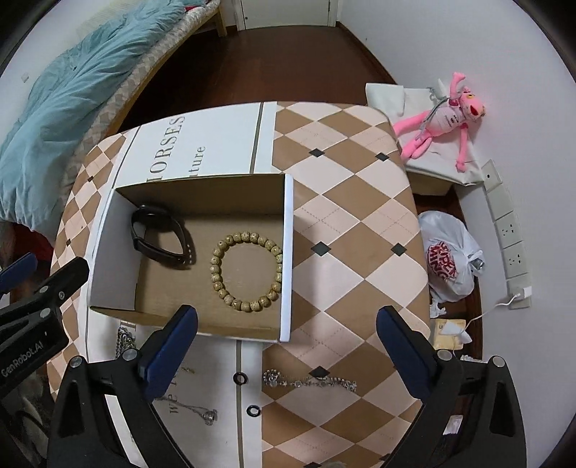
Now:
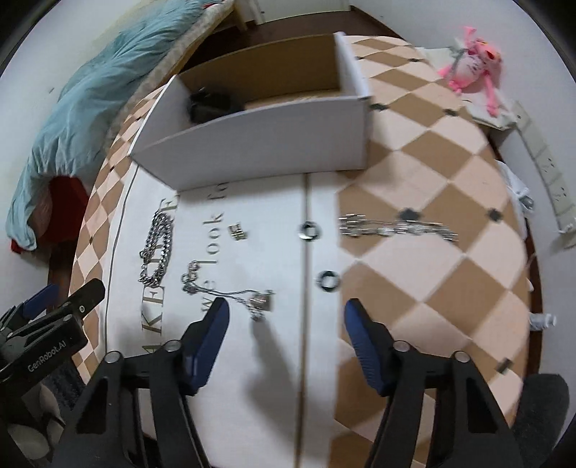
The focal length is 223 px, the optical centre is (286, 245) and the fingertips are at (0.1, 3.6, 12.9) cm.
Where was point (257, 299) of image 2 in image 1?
[208, 415]
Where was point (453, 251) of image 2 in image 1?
[352, 397]
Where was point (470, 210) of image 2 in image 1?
[376, 365]
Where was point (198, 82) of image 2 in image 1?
[140, 197]
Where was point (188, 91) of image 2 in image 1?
[130, 205]
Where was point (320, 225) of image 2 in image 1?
[248, 375]
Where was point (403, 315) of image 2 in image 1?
[305, 432]
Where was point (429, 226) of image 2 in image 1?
[335, 380]
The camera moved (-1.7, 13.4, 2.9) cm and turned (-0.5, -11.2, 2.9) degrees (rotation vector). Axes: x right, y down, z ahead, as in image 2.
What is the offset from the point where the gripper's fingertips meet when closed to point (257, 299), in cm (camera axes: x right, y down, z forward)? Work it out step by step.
Same point in image 1: (208, 415)
Lens distortion: too large to triangulate
Depth by eye ≈ 14.9 cm
Right of the camera = (x - centre x) × depth / focal length = (257 - 286) × 14.9 / 223 = -1.9 cm
Down from the camera = (y - centre y) × depth / focal length = (299 - 245) × 14.9 / 223 = 3.6 cm
Offset = (right, down, depth) - fingertips = (-1.9, 3.6, 14.9) - (0.1, 3.6, 12.9) = (-2.0, 0.0, 2.0) cm
Between the fingers? no
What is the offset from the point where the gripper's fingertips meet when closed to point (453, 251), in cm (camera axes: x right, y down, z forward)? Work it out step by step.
Same point in image 1: (352, 397)
Lens distortion: too large to triangulate
Depth by eye ≈ 12.3 cm
Right of the camera ≈ 11.7 cm
Down from the camera ≈ 0.5 cm
Offset = (right, down, depth) - fingertips = (11.7, 0.5, 12.3) - (0.1, 3.6, 12.9) = (11.6, -3.1, -0.6) cm
Between the fingers? no
